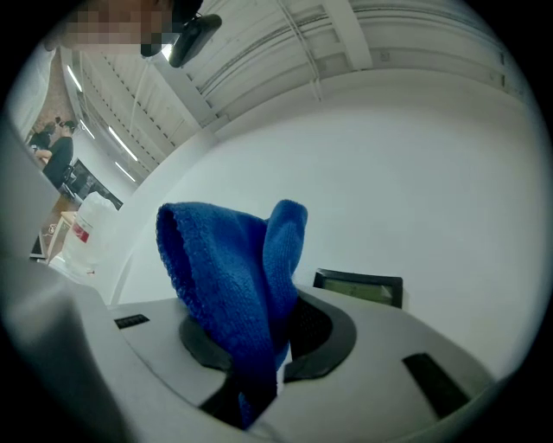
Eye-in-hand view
Q: Locate a panel with one point.
A: (358, 286)
Q: Estimate the distance that separates point (168, 129) and point (358, 287). I need it in m.
A: 3.072 m
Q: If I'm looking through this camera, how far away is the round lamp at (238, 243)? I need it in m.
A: no round lamp visible
